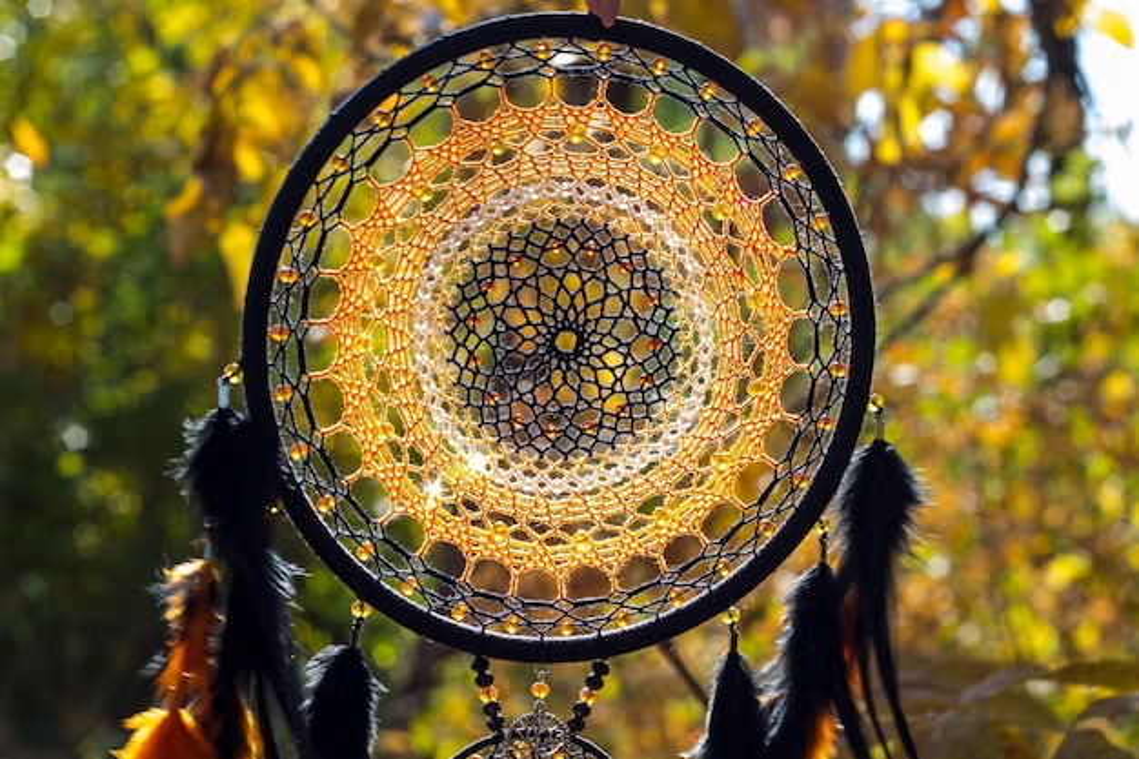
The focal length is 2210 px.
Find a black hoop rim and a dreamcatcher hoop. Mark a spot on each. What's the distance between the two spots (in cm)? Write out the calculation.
Black hoop rim: at (854, 379), depth ≈ 75.0 cm
Dreamcatcher hoop: at (586, 292), depth ≈ 83.9 cm
Difference across the image ≈ 9.6 cm
Depth difference = 83.9 - 75.0 = 8.9 cm
Straight-line distance = √(difference across the image² + depth difference²) = √(9.6² + 8.9²) = 13.1 cm
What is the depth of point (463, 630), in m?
0.75
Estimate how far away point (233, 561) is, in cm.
74.8
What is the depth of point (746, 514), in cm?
77.2
